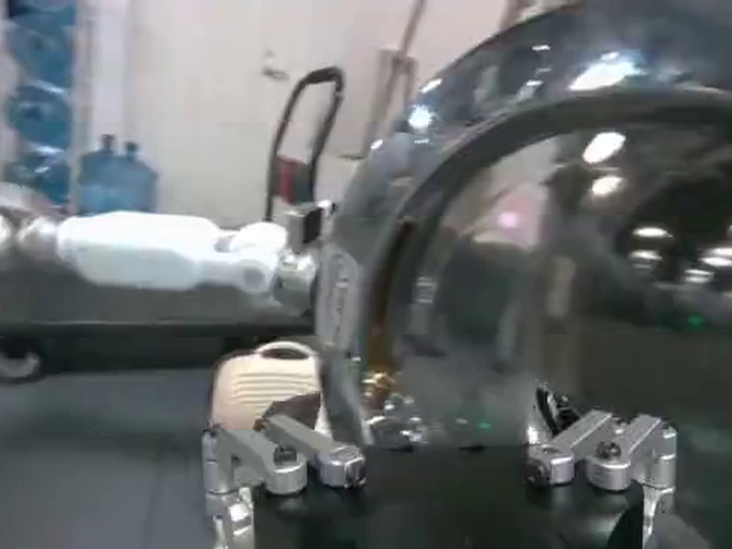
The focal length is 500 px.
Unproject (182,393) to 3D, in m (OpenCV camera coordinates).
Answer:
(-0.452, 0.295, 1.262)

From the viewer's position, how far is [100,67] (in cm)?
301.9

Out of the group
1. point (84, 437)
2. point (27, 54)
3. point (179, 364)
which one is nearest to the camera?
point (84, 437)

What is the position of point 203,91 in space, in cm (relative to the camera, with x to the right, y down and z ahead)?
(-100.4, -113.5, 318.7)

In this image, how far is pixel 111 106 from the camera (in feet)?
10.120

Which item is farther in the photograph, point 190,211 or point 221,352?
point 190,211

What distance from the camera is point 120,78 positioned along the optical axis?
3.058 meters

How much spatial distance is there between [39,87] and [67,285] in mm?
1942

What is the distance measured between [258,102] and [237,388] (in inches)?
102.88

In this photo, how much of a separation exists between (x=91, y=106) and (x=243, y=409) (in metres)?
2.707

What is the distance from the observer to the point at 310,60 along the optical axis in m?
3.281

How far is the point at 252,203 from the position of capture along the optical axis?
11.258ft

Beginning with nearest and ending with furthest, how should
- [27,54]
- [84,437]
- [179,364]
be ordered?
[84,437] < [179,364] < [27,54]

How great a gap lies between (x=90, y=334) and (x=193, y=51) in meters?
2.475

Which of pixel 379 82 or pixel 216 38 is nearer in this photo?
pixel 379 82

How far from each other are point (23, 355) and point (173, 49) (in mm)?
2450

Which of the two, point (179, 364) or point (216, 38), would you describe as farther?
point (216, 38)

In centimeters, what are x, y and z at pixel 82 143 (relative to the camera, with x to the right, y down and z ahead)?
(-161.5, -74.5, 297.8)

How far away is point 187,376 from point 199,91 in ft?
7.795

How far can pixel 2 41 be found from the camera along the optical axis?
2.670 metres

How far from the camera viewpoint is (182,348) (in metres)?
1.413

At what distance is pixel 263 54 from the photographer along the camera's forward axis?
3.212m

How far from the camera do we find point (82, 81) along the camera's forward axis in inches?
114.96
